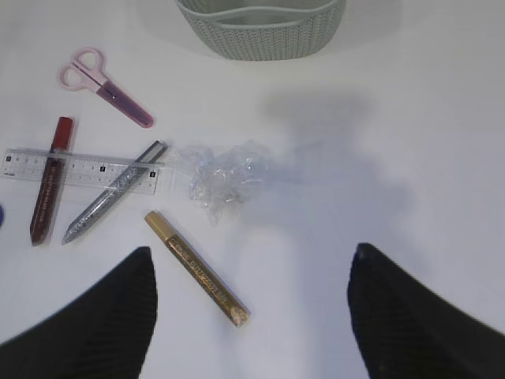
Prompt: After spinning the image half a turn, is the pink scissors on the left-hand side?
A: no
B: yes
Response: A: no

Prompt: If only the gripper can be moved, which way, right or left, should it go in the camera image to line up with the pink scissors?
A: left
B: right
Response: A: left

